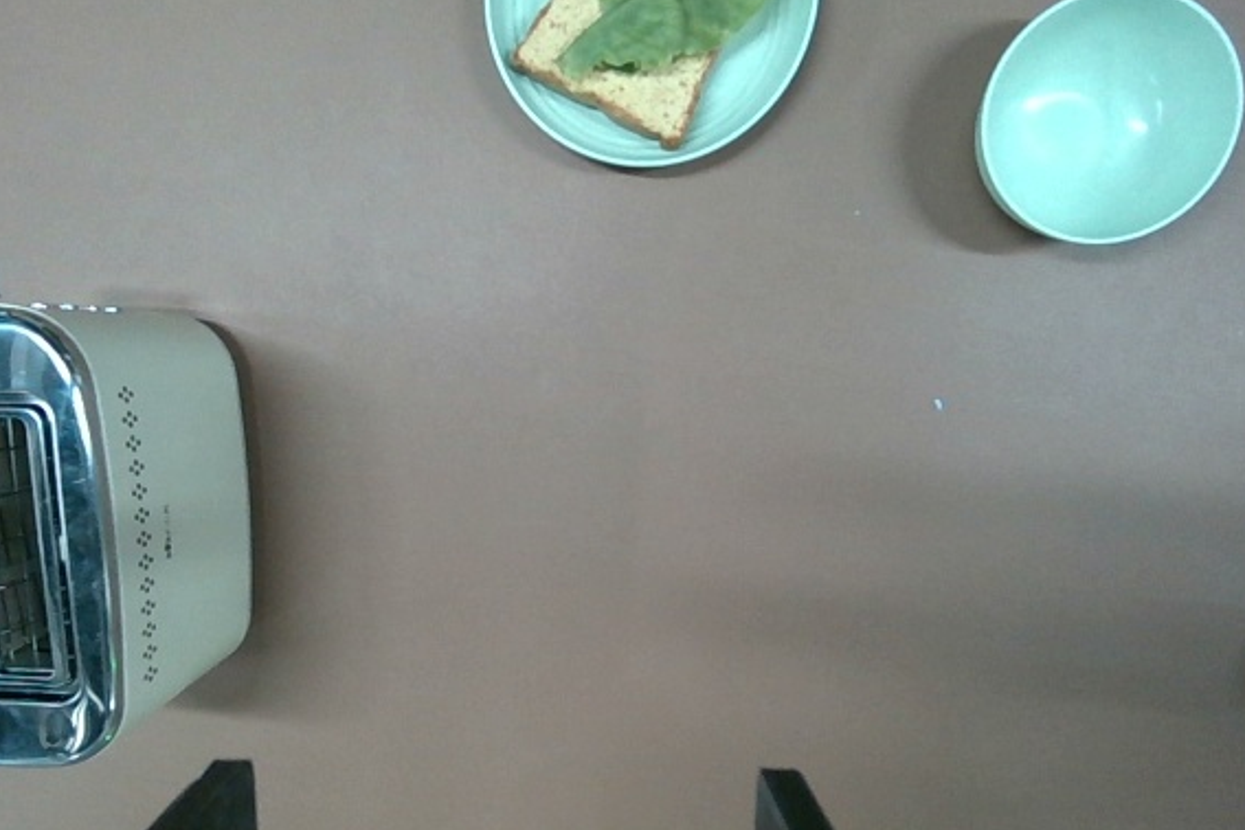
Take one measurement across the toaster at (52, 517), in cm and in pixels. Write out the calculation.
Physical size ≈ 24.6 cm
Edges: (37, 305), (70, 762)
Size in pixels = sqrt((70 - 37)^2 + (762 - 305)^2) = 458 px
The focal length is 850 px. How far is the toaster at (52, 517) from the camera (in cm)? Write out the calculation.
Distance = focal length * physical size / size in pixels = 850 * 24.6 / 458 = 45.7 cm
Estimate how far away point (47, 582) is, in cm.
43.9
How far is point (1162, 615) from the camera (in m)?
0.555
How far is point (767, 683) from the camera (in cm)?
59.2
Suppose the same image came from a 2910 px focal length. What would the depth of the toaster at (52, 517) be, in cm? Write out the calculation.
Distance = focal length * physical size / size in pixels = 2910 * 24.6 / 458 = 156.3 cm
